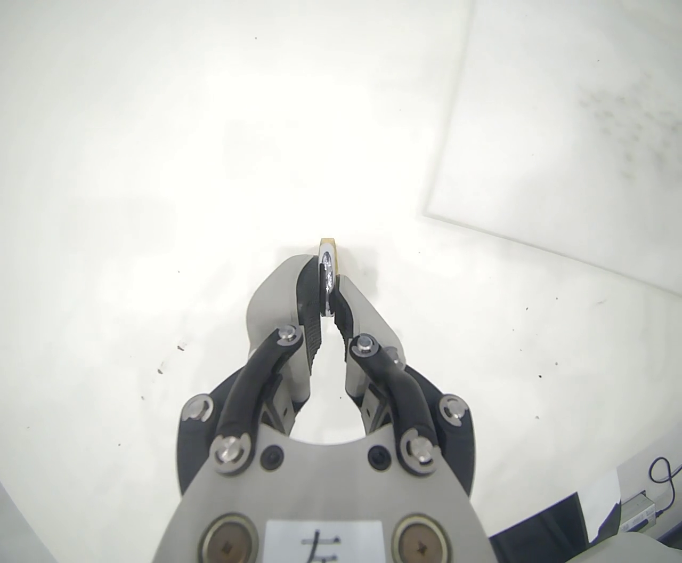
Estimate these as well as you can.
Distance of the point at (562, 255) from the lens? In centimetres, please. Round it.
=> 18 centimetres
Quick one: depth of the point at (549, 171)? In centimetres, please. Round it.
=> 17 centimetres
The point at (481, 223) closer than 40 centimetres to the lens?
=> Yes
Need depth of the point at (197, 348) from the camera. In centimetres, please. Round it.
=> 18 centimetres
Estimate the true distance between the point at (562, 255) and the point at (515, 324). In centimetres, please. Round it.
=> 6 centimetres
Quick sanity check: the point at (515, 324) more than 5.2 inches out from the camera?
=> Yes
